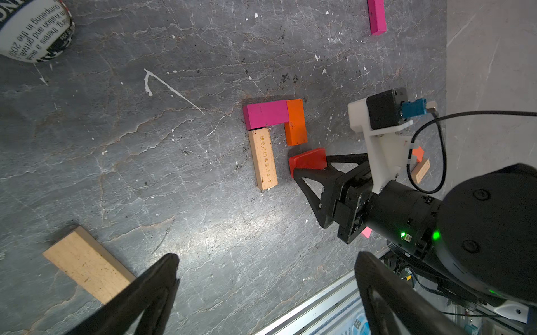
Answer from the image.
hand lateral shift for the plain tan wooden brick at pixel <81, 257> = Left: 0.162m
left or right the orange brick at pixel <295, 127> = Right
offset to the magenta top brick at pixel <265, 114>, gripper frame = Left: 0.002m, up: 0.027m and forward: 0.181m
tool tip to the orange brick at pixel <295, 127> along axis = 0.198m
